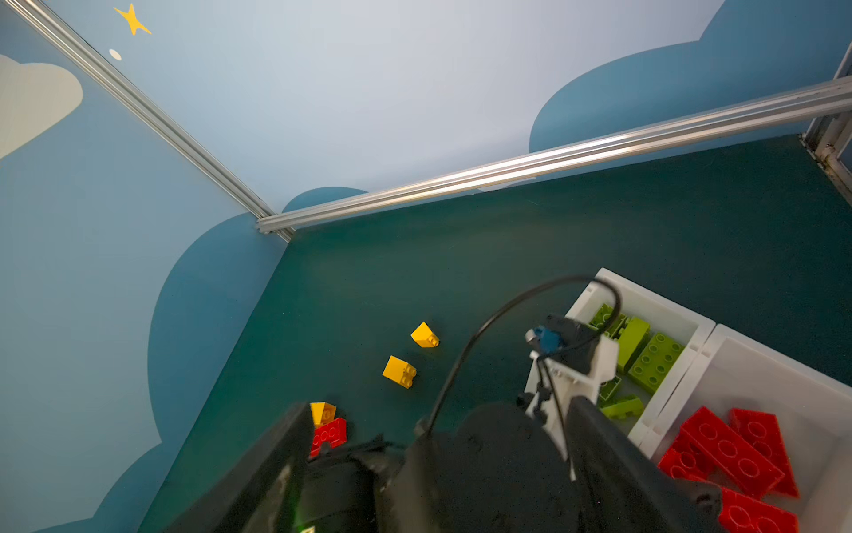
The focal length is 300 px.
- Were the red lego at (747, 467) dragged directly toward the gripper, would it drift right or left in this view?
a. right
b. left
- b
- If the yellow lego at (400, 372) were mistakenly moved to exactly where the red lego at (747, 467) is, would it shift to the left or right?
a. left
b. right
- b
